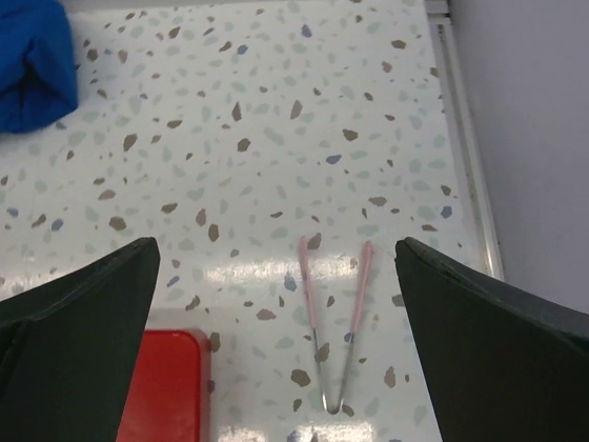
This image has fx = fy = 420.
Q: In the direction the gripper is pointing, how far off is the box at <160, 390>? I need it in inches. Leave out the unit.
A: 0.7
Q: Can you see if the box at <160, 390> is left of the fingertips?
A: Yes
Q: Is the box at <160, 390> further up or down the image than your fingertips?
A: Down
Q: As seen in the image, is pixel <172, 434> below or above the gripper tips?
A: Below
